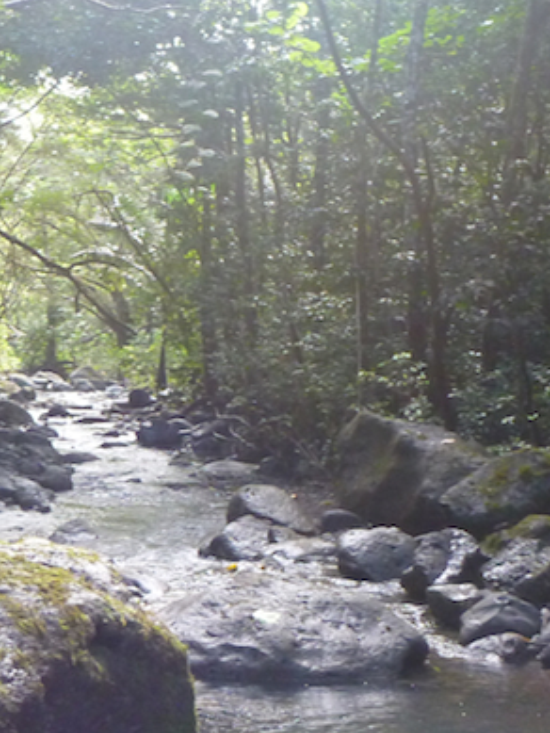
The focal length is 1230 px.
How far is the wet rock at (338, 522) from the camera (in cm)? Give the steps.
Edge pixels: (318, 521), (364, 521)
Actual span ≈ 36.9 cm
Apparent span = 364 - 318 = 46 px
Depth = focal length × actual span / apparent span = 1230 × 36.9 / 46 = 986.7 cm
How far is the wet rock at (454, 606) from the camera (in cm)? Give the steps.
Edge pixels: (425, 596), (484, 595)
Actual span ≈ 33.7 cm
Apparent span = √((484 - 425)² + (596 - 595)²) = 59 px
Depth = focal length × actual span / apparent span = 1230 × 33.7 / 59 = 702.6 cm
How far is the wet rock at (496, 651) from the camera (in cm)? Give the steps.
Edge pixels: (466, 647), (535, 652)
Actual span ≈ 35.8 cm
Apparent span = √((535 - 466)² + (652 - 647)²) = 69 px
Depth = focal length × actual span / apparent span = 1230 × 35.8 / 69 = 638.2 cm
